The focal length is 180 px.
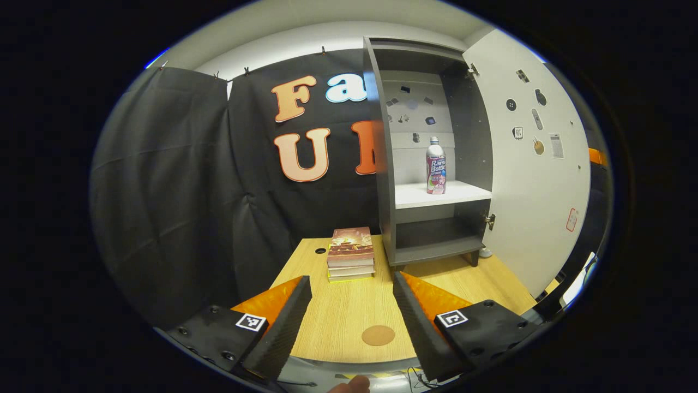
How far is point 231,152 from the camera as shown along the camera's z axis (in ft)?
2.547

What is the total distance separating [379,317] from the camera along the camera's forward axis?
0.395m

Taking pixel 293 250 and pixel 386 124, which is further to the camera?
pixel 293 250

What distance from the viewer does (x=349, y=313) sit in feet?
1.393

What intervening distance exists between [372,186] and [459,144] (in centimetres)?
49.2

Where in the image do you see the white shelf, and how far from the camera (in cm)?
[441, 194], 49.1 cm

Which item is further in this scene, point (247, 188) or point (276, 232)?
point (276, 232)

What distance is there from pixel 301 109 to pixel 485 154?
0.892m

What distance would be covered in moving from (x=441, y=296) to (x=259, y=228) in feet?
3.392

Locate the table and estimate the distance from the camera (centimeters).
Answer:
[338, 311], 43.4 centimeters

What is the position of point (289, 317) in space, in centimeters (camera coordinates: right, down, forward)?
(-3.9, 8.4, 8.1)

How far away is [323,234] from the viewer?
1007mm

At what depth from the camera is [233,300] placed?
62.0cm

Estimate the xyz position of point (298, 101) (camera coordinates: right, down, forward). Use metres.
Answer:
(-0.302, -0.615, 0.804)

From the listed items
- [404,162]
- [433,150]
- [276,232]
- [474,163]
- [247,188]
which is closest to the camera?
[433,150]

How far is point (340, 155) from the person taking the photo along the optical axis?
86.5 cm

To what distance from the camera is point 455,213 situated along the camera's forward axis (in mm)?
706

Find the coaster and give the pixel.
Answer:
(378,335)

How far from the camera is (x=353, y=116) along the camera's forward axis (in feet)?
2.664

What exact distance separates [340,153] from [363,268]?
2.033 ft

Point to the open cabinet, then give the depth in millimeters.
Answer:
(431,153), 467 millimeters
